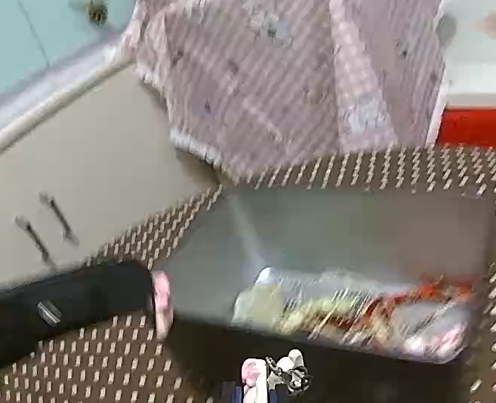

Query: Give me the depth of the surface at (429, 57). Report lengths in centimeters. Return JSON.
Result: {"result_cm": 118.5}
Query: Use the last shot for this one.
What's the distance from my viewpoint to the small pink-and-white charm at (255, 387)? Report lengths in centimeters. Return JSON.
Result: {"result_cm": 12.1}
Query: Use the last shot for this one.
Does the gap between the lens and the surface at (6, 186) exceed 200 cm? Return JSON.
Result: {"result": false}
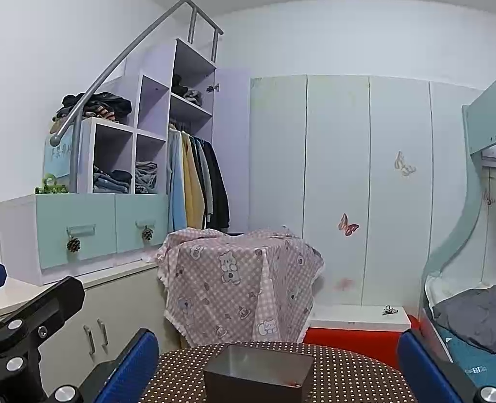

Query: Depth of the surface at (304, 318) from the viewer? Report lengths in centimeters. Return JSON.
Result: {"result_cm": 145.2}
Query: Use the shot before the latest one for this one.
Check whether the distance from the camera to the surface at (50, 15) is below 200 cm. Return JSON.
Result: {"result": true}
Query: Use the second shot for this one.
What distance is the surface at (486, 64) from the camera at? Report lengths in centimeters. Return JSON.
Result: {"result_cm": 140.3}
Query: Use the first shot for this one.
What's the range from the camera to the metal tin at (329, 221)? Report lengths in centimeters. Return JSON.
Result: {"result_cm": 24.0}
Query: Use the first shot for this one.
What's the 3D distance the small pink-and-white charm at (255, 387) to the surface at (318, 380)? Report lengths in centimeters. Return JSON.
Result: {"result_cm": 5.2}
